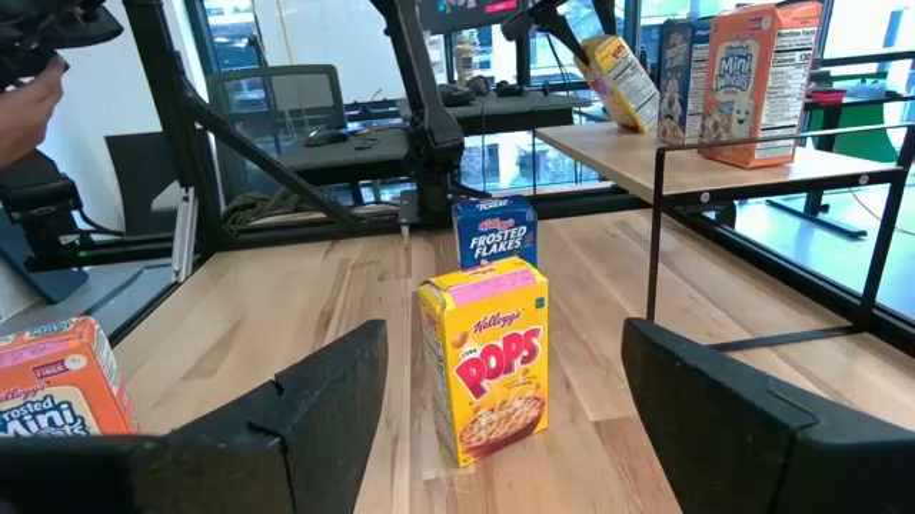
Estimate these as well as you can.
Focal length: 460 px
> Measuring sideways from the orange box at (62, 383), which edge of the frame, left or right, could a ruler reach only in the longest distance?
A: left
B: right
B
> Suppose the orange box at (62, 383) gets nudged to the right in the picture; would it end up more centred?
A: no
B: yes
B
